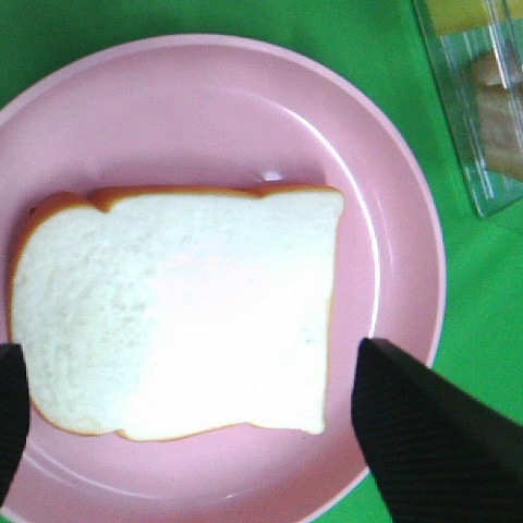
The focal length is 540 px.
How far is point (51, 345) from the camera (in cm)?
19.9
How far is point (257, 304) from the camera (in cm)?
21.5
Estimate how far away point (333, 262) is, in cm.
22.2
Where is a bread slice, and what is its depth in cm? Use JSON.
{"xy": [171, 305], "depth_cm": 20.6}
